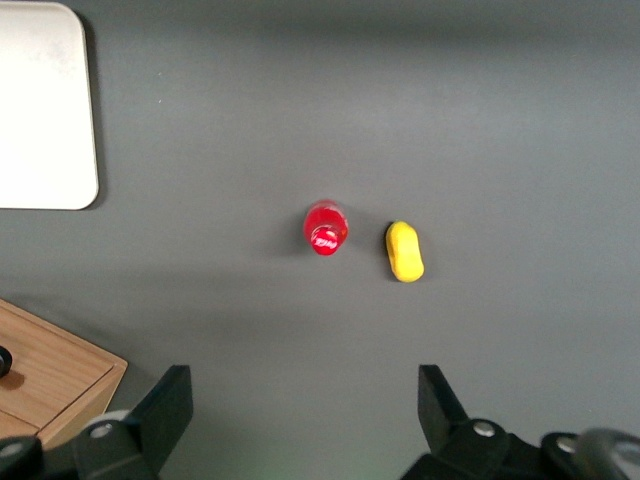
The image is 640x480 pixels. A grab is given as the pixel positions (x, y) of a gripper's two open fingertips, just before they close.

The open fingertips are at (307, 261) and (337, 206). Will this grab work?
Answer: Yes

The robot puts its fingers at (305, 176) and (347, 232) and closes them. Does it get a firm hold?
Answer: No

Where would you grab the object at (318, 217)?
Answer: [[302, 231], [348, 230]]

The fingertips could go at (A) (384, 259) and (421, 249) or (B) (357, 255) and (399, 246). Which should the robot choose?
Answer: A

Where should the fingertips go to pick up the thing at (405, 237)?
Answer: [[381, 254], [423, 247]]

